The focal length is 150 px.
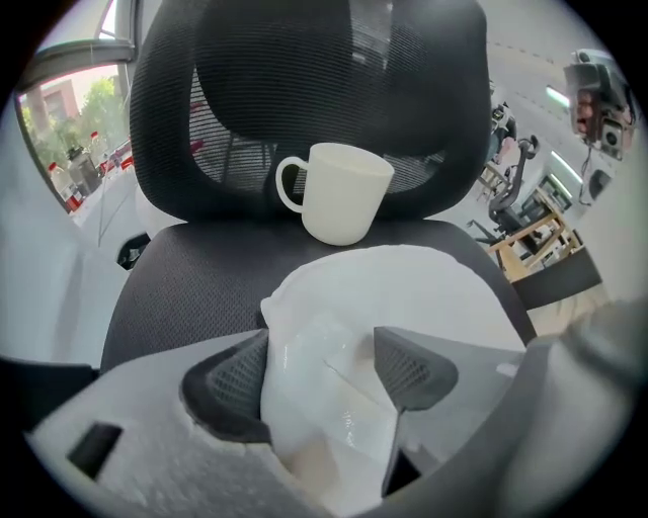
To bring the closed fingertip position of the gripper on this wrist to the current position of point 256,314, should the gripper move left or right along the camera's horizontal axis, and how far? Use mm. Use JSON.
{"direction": "left", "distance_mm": 65}

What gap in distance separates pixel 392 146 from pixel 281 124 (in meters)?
0.140

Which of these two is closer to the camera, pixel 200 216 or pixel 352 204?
pixel 352 204

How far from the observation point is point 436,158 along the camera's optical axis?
0.180 meters

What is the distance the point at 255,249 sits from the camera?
0.496 feet

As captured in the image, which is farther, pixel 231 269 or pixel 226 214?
pixel 226 214

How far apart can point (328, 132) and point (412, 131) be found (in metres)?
0.117

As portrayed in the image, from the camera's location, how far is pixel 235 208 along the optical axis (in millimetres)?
175

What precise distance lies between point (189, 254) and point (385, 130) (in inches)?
10.45

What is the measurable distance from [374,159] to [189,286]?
222 mm

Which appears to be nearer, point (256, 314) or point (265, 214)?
point (256, 314)

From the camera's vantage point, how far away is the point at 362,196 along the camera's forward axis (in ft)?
0.458

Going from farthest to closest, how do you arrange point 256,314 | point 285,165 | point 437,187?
1. point 437,187
2. point 285,165
3. point 256,314

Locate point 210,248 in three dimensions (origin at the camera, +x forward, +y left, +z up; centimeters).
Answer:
(13.8, 11.9, 0.7)

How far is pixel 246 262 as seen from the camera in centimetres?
13.7

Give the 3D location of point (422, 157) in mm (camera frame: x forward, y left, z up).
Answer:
(180, -146, 145)

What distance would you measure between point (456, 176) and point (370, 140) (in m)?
0.176

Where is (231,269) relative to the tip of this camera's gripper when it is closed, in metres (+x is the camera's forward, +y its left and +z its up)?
(0.018, 0.093, 0.040)

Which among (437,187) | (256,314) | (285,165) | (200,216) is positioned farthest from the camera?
(437,187)

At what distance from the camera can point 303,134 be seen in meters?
0.138

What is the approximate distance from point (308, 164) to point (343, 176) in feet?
0.138

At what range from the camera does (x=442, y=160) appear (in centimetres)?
18.2

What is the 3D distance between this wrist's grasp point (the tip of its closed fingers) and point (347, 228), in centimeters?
10.0

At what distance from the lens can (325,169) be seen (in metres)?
0.127

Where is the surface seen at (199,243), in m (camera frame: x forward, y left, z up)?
(0.139, 0.135, 0.013)

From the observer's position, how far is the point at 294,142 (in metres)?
0.141
